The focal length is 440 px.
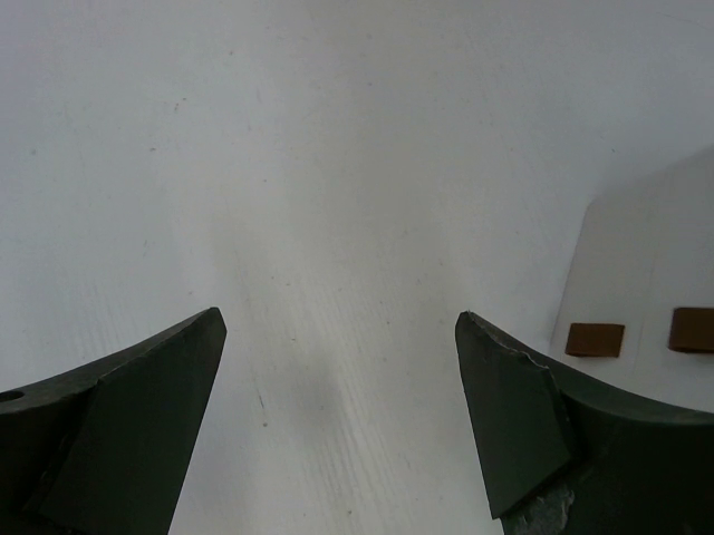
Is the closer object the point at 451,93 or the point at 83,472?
the point at 83,472

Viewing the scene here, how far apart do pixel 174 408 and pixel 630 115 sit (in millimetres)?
424

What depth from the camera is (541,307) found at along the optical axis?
318mm

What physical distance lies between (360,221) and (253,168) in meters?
0.079

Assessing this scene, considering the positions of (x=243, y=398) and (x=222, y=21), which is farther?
(x=222, y=21)

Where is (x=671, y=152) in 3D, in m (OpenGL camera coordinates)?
(0.274, 0.107, -0.377)

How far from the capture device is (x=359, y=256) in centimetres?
29.3

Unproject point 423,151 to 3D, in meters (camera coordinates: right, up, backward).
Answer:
(0.048, 0.090, -0.320)

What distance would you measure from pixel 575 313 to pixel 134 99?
32.8 centimetres

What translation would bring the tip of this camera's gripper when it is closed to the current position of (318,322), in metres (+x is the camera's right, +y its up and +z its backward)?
(-0.018, -0.014, -0.128)

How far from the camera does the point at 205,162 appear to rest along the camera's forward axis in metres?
0.281

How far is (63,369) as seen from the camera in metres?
0.239

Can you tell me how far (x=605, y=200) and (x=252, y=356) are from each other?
28.4 centimetres

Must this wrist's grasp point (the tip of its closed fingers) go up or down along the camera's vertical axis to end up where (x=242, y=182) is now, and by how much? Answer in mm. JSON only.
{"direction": "up", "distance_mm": 76}

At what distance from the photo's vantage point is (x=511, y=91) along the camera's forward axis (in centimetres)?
35.0

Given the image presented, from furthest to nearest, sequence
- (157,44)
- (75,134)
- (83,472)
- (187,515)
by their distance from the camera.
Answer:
(157,44)
(75,134)
(187,515)
(83,472)

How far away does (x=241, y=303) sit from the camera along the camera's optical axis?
0.269 metres

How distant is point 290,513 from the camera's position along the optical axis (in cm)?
25.1

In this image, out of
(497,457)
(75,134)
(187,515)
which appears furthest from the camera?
(75,134)

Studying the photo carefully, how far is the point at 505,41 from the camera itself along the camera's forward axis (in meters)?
0.360

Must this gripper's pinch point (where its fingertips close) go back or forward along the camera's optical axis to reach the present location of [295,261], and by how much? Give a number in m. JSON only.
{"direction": "forward", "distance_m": 0.132}

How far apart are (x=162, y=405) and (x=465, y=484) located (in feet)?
0.769

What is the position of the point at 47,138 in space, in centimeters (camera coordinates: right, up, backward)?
(-18.7, 8.2, -26.1)

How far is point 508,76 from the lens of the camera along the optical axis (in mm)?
352

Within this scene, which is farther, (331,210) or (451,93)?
(451,93)

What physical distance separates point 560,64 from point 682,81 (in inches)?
5.11

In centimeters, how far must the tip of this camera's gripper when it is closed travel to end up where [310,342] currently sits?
12.9
